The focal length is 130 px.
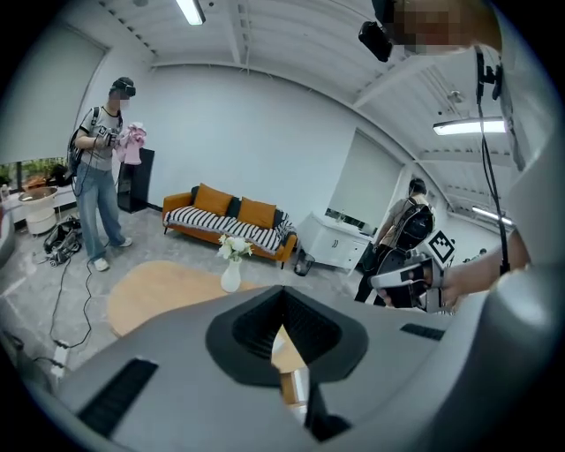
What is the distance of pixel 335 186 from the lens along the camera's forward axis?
212.3cm

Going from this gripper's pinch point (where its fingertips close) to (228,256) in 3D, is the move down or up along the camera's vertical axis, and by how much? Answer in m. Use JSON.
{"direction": "down", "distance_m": 0.087}

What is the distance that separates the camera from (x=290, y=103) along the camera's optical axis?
5.358ft

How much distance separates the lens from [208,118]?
1543mm

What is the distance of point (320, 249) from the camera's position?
1.893 metres

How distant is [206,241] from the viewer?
5.605 feet

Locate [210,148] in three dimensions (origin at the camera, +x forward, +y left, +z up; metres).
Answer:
(1.701, 1.055, 1.116)

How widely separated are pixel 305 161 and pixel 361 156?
3.787 ft

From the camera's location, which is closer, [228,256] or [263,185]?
[228,256]

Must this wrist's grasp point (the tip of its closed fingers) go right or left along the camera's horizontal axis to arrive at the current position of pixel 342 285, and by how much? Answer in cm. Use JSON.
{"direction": "right", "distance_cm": 92.7}

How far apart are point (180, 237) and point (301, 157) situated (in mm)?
2086

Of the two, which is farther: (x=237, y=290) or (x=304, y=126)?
(x=304, y=126)

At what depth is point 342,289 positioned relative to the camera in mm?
1732

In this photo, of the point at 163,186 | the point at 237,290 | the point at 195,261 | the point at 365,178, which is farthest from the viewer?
the point at 365,178

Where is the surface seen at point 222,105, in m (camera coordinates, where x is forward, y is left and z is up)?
(1.508, 0.874, 1.765)

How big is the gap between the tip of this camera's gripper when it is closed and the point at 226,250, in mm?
500

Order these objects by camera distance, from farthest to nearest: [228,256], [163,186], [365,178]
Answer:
[365,178], [163,186], [228,256]

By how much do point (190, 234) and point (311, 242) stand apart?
5.285 ft

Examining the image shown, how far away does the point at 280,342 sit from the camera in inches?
18.17

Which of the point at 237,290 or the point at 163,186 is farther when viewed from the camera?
the point at 163,186

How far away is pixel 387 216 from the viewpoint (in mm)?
2525

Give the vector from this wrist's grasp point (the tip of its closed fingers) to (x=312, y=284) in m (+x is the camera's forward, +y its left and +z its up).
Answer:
(1.536, -0.393, -0.752)

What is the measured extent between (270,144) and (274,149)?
0.095m

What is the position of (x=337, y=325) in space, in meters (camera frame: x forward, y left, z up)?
(0.061, -0.031, -0.057)

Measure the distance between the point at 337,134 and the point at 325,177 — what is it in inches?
30.21

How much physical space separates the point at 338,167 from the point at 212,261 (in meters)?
2.306

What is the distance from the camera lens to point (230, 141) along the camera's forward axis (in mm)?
1715
